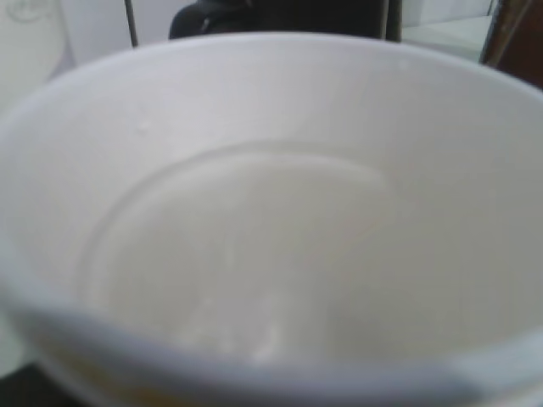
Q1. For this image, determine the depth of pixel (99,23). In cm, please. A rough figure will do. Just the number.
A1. 28

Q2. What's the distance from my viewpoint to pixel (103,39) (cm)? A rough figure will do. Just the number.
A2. 29

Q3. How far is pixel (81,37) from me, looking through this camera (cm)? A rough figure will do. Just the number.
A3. 28

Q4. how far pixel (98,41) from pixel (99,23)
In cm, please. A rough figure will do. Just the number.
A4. 1

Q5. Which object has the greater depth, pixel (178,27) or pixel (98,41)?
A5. pixel (98,41)

